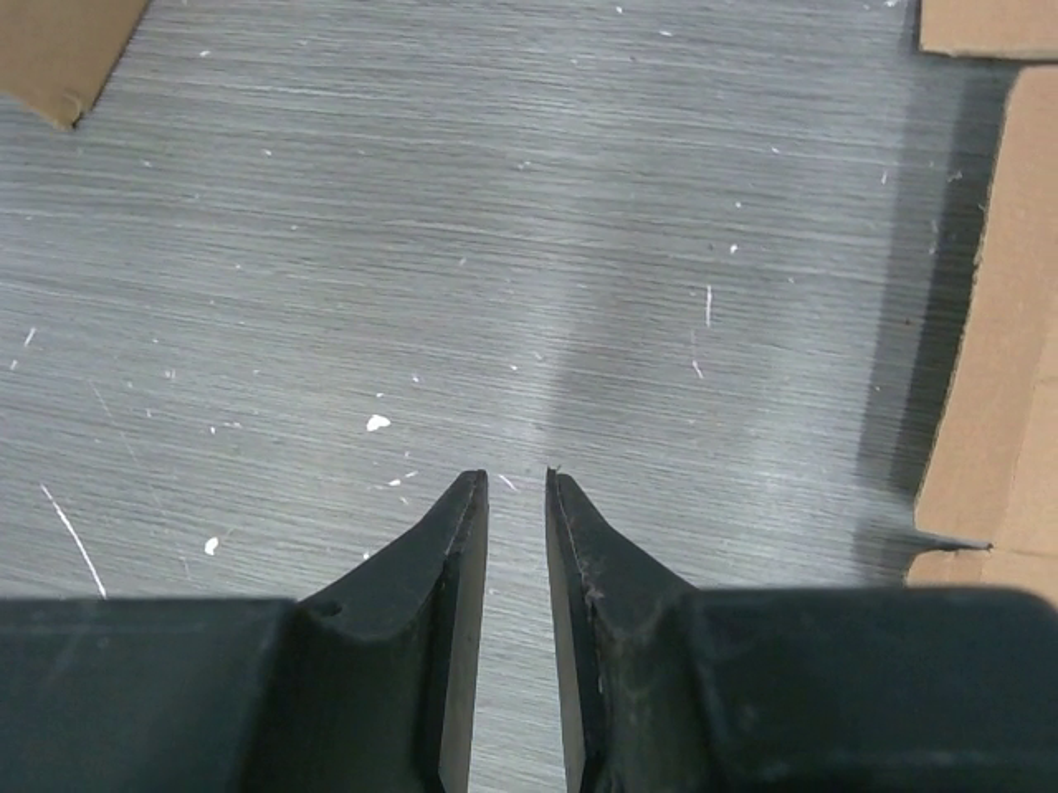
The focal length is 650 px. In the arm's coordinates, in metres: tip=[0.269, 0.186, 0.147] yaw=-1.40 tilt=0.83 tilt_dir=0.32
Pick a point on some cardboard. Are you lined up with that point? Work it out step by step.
Cardboard: at (60, 45)
Where the gripper would land if lowered vertically: (564, 429)
Error right in the picture ≈ -0.221 m
Error up in the picture ≈ 0.169 m
Picture right, in the arm's axes = (cos(yaw), sin(yaw)) = (cos(-1.40), sin(-1.40)) = (0.170, -0.985)
Picture up, in the arm's axes = (-sin(yaw), cos(yaw)) = (0.985, 0.170)
Move = error right · picture right + error up · picture up = -0.221 · (0.170, -0.985) + 0.169 · (0.985, 0.170) = (0.129, 0.246) m
Goal = tip + move = (0.269, 0.186) + (0.129, 0.246) = (0.398, 0.432) m
Distance to move = √(0.129² + 0.246²) = 0.278 m
Lined up (within 0.02 m)? 0.278 ≥ 0.02, so no
